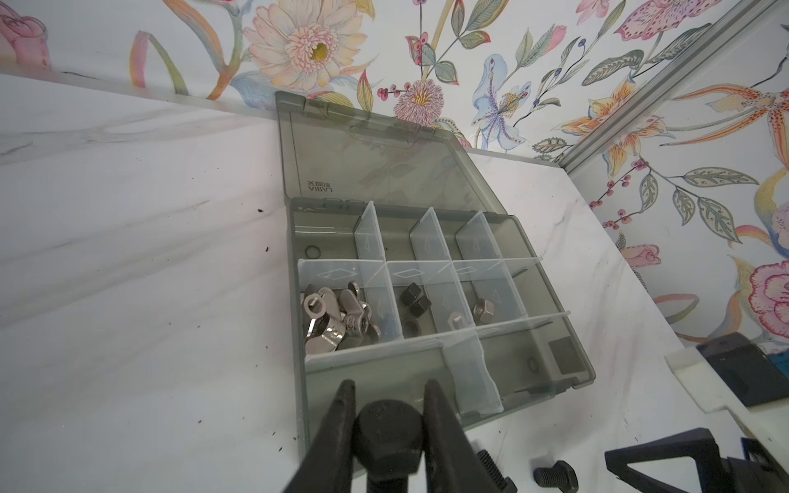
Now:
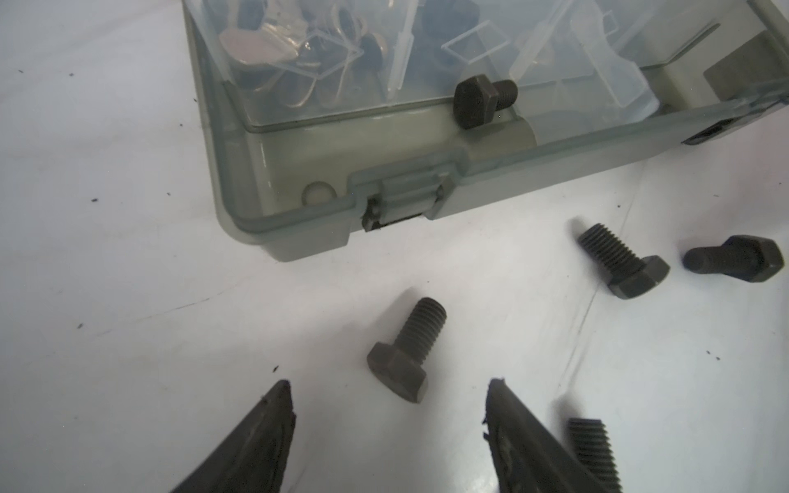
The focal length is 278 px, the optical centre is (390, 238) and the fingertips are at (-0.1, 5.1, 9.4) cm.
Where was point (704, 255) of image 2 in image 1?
[541, 475]
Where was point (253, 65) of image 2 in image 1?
[315, 356]
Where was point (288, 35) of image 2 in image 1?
[334, 338]
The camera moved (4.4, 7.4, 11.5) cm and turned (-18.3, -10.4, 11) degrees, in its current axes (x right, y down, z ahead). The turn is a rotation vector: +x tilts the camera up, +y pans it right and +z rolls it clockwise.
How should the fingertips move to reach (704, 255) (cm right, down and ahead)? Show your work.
In image 1: (541, 475)
Lens distortion: small
Corrected for the turn = (541, 475) rotated by (18.3, 10.4, -11) degrees = (612, 337)
Shift in x = 612 − 704 = -92 px
Pixels from centre = 612 − 390 = 222 px
Depth = (focal length × move right − pixels from centre × move ahead) ÷ shift = (278 × 4.4 − 222 × 11.5) ÷ (-92) = (1223.2 − 2553) ÷ (-92) = -1329.8 ÷ (-92) = 14.5 cm
Right of the camera = (x − centre x) × depth ÷ focal length = (704 − 390) × 14.5 ÷ 278 = 16.4 cm
Down from the camera = (y − centre y) × depth ÷ focal length = (255 − 238) × 14.5 ÷ 278 = 0.9 cm
Offset = (right, down, depth) − fingertips = (16.4, 0.9, 14.5) − (-0.1, 5.1, 9.4) = (16.5, -4.2, 5.1) cm
If I closed now, would that point be between the fingertips? no
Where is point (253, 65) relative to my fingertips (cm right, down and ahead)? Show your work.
In image 1: (315, 356)
Lens distortion: small, but non-square pixels can throw off triangulation
Depth ≈ 10.0 cm
Right of the camera ≈ -5.0 cm
Down from the camera ≈ -5.9 cm
Offset = (right, down, depth) − fingertips = (-5.0, -5.9, 10.0) − (-0.1, 5.1, 9.4) = (-4.9, -11.0, 0.6) cm
If I closed now, would that point be between the fingertips? no
